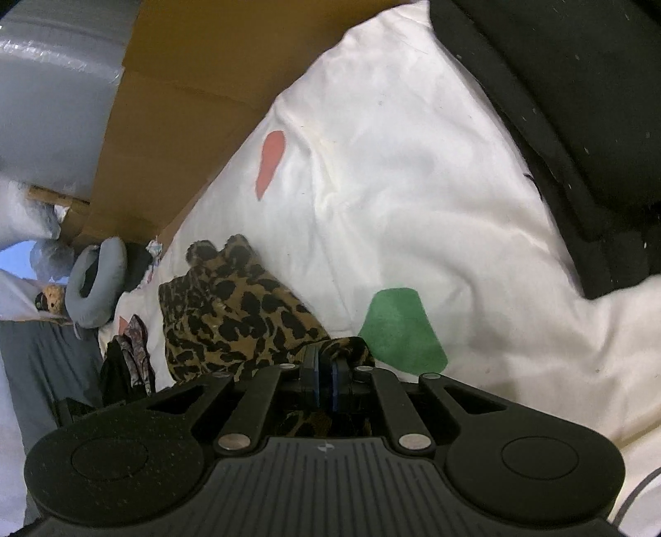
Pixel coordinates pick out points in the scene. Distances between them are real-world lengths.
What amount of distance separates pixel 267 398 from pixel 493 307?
0.093 m

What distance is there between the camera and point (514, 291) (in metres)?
0.108

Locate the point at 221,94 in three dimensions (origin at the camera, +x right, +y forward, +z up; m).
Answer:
(-0.130, 0.312, 0.224)

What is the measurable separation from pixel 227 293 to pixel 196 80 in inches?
10.42

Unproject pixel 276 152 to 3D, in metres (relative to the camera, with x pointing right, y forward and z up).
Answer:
(-0.051, 0.285, 0.125)

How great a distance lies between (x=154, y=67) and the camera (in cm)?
24.6

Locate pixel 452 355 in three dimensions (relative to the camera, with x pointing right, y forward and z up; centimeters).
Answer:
(5.3, 12.1, -3.2)

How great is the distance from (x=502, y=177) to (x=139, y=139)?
18.76 inches

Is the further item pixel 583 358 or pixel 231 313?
pixel 231 313

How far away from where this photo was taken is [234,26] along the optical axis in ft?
0.710

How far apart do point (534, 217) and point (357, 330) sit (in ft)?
0.340

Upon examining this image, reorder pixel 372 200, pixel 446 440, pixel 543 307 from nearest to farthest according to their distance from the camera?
pixel 446 440
pixel 543 307
pixel 372 200

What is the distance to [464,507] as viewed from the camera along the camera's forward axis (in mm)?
37

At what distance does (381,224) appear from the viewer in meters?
0.166

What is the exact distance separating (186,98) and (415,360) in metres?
0.382

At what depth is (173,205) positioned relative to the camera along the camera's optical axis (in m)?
0.581

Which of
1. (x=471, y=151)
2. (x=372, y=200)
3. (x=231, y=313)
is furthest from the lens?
(x=231, y=313)

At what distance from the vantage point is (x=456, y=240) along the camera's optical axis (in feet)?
0.432

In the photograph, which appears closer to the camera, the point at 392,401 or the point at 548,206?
the point at 392,401

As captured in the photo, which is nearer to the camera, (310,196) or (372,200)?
(372,200)

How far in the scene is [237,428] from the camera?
0.202 feet

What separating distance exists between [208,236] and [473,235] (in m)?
0.332

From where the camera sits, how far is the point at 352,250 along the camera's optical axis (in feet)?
0.583
